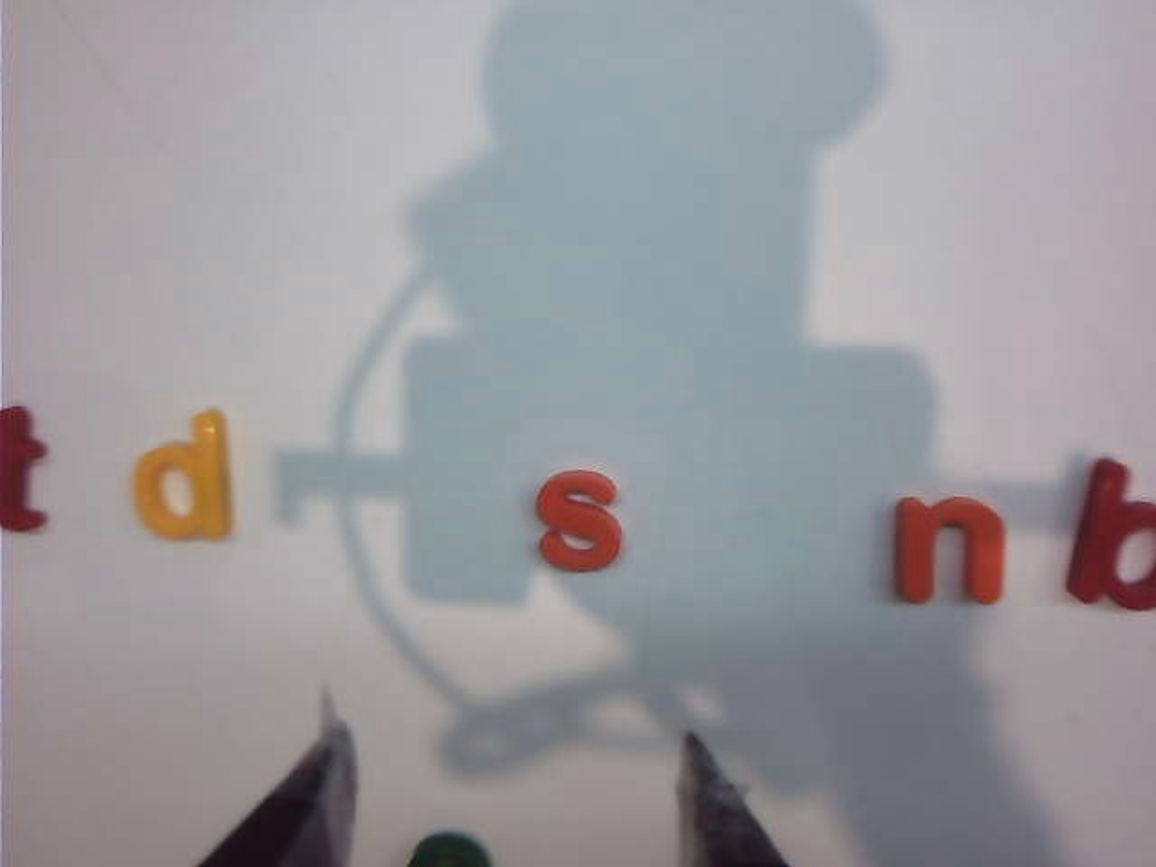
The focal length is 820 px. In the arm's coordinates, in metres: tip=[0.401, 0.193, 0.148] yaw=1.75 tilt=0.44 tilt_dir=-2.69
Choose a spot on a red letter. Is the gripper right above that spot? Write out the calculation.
Red letter: pixel (564, 513)
Where the gripper would land: (611, 536)
Offset right in the image ~ -0.011 m
Offset up in the image ~ 0.005 m
Image right, in the arm's axes = (cos(yaw), sin(yaw)) = (cos(1.75), sin(1.75)) = (-0.178, 0.984)
Image up, in the arm's axes = (-sin(yaw), cos(yaw)) = (-0.984, -0.178)
Move = offset right * image right + offset up * image up = -0.011 * (-0.178, 0.984) + 0.005 * (-0.984, -0.178) = (-0.003, -0.012) m
New position = tip + move = (0.401, 0.193) + (-0.003, -0.012) = (0.398, 0.181) m
Distance to move = sqrt((-0.003)**2 + (-0.012)**2) = 0.012 m
Lined up (within 0.02 m)? 0.012 < 0.02, so yes
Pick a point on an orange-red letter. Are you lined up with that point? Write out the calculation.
Orange-red letter: pixel (922, 522)
Where the gripper would land: (611, 536)
Offset right in the image ~ 0.069 m
Offset up in the image ~ 0.006 m
Image right, in the arm's axes = (cos(yaw), sin(yaw)) = (cos(1.75), sin(1.75)) = (-0.178, 0.984)
Image up, in the arm's axes = (-sin(yaw), cos(yaw)) = (-0.984, -0.178)
Move = offset right * image right + offset up * image up = 0.069 * (-0.178, 0.984) + 0.006 * (-0.984, -0.178) = (-0.018, 0.067) m
New position = tip + move = (0.401, 0.193) + (-0.018, 0.067) = (0.383, 0.260) m
Distance to move = sqrt((-0.018)**2 + 0.067**2) = 0.069 m
Lined up (within 0.02 m)? 0.069 >= 0.02, so no
